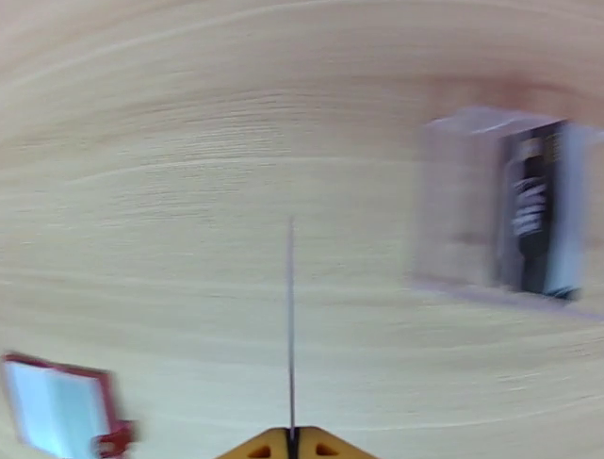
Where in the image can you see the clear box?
[465, 206]

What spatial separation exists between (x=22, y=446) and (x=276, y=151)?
0.42 metres

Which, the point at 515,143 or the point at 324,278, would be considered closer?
the point at 515,143

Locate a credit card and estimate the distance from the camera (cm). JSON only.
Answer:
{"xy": [291, 329], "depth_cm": 25.4}

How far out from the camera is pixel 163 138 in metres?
0.28

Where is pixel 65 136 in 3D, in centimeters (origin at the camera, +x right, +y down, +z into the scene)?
(-21.0, -8.6, 29.9)

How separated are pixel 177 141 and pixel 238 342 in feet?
0.49

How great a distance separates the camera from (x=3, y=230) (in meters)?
0.31

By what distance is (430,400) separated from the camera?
0.23 metres

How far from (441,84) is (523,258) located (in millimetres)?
127

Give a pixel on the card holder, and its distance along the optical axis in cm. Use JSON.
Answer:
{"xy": [59, 410], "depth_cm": 28.2}

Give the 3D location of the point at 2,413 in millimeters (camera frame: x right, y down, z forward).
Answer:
(-346, 208, 313)

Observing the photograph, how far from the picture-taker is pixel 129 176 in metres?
0.28

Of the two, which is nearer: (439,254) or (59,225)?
(439,254)

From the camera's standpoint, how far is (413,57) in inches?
9.68

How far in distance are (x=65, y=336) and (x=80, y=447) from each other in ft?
0.35

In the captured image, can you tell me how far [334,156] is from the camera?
25.4 cm

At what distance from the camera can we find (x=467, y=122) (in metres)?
0.24

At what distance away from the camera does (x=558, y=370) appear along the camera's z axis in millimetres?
217

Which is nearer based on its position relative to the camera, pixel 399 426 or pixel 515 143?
pixel 515 143
